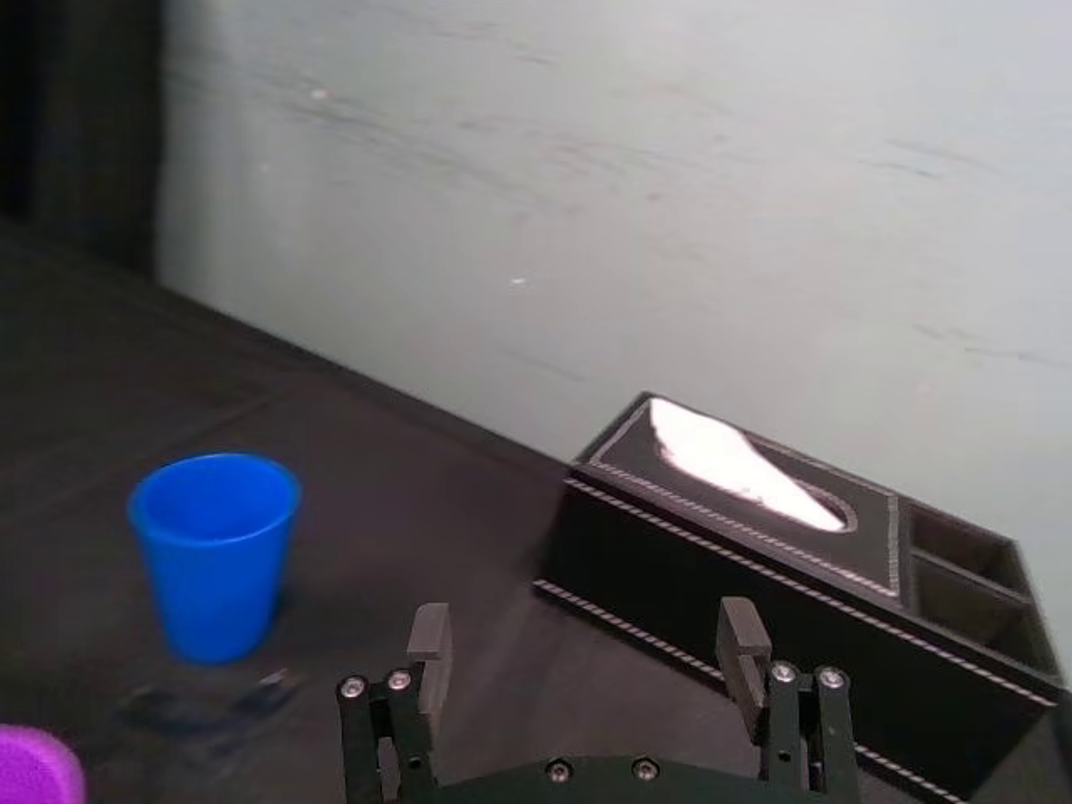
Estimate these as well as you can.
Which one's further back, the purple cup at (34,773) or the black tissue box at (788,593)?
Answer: That would be the black tissue box.
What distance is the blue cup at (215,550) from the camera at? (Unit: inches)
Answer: 10.3 in.
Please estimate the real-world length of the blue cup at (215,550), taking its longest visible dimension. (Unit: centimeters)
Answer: Around 9.3 cm, longest side.
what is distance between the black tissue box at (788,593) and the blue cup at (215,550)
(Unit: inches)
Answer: approx 10.1 in
